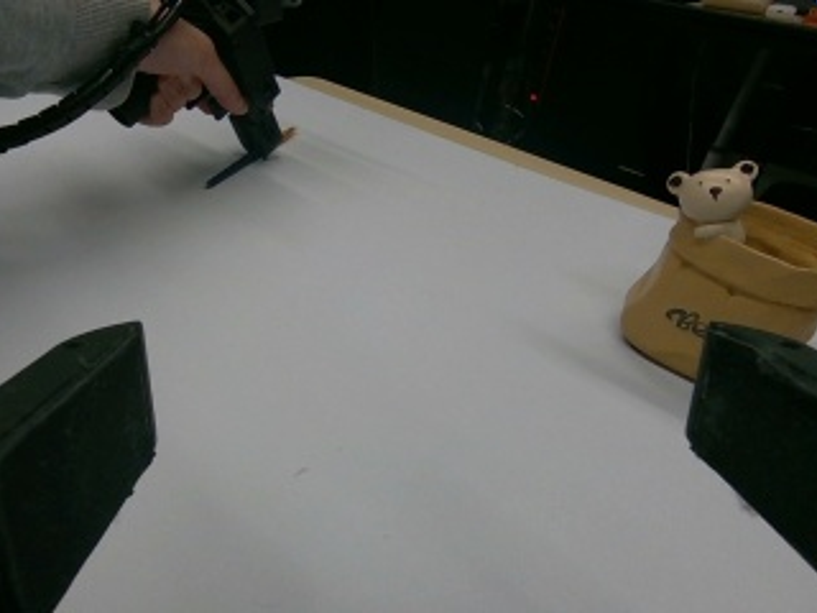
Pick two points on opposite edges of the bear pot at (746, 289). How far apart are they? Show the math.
Real span ≈ 10.0 cm
Edge pixels: (656, 363), (776, 211)
Span in pixels = √((776 − 656)² + (363 − 211)²) = 194 px
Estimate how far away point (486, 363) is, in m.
0.28
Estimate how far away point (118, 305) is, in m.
0.29
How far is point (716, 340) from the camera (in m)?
0.09
